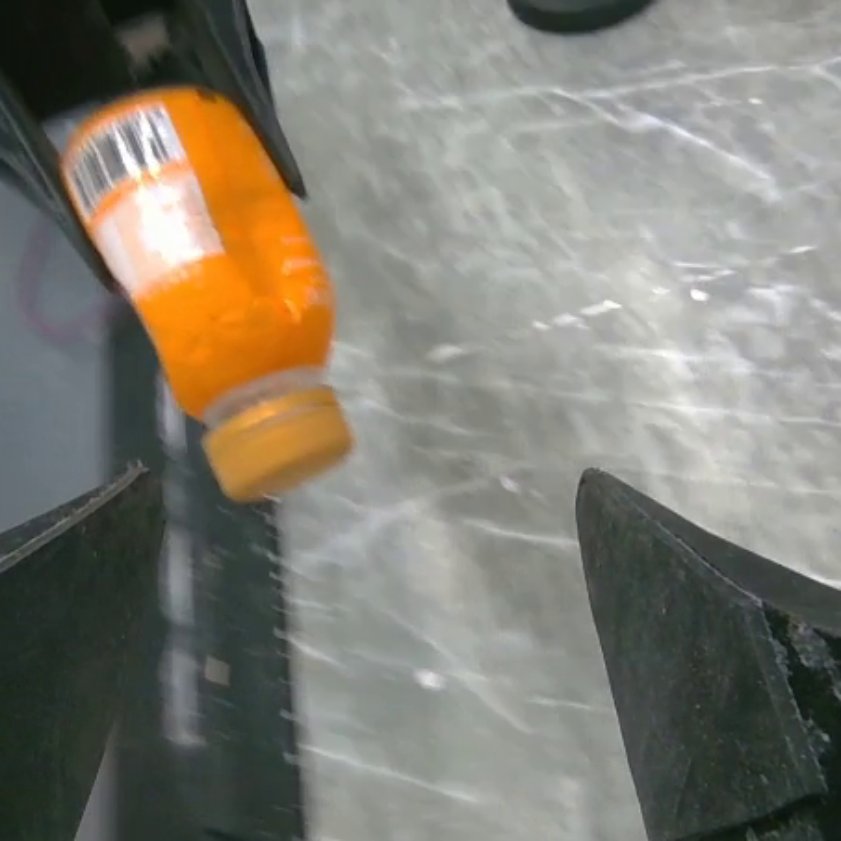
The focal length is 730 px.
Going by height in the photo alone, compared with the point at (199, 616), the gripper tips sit higher.
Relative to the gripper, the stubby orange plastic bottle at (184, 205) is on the left.
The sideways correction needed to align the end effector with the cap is 2 centimetres to the left.
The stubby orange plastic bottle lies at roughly 19 centimetres from the camera.
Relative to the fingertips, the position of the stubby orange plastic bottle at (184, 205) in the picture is higher.
